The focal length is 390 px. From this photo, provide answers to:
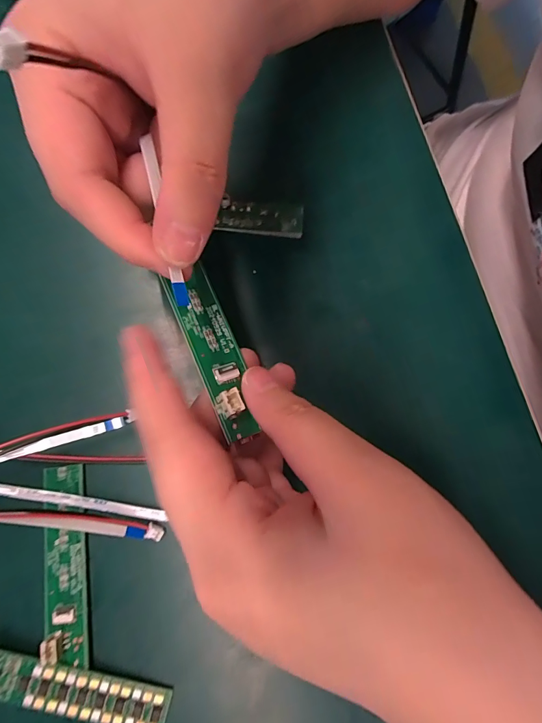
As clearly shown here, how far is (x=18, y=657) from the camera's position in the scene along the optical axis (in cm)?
15.8

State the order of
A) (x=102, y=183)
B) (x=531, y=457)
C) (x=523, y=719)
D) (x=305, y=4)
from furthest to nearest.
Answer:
(x=531, y=457), (x=305, y=4), (x=102, y=183), (x=523, y=719)

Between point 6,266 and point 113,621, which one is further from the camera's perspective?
point 6,266

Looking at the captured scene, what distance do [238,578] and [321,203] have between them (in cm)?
18.4

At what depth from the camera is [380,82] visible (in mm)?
223

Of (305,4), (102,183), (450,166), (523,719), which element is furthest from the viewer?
(450,166)

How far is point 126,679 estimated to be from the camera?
160 mm

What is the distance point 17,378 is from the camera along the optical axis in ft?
0.640

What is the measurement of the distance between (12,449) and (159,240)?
108 millimetres

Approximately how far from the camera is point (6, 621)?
0.166 metres

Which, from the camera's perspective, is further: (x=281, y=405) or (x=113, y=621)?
(x=113, y=621)

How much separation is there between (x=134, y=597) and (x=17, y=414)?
0.339ft

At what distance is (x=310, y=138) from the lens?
0.667 ft

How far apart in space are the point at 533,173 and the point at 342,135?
9.6 centimetres

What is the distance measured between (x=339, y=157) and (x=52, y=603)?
0.254 m

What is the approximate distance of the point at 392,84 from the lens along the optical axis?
22.6cm

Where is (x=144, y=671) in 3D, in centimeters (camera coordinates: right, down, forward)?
(-5.3, 13.0, 16.3)

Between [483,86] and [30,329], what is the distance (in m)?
1.042

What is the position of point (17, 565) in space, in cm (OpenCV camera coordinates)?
(-11.5, 9.3, 17.8)

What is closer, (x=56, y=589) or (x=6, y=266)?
(x=56, y=589)

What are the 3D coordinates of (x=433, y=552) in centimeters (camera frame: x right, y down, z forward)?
(3.7, 4.4, 8.9)

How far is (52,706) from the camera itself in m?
0.155

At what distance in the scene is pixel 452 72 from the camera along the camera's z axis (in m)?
0.826
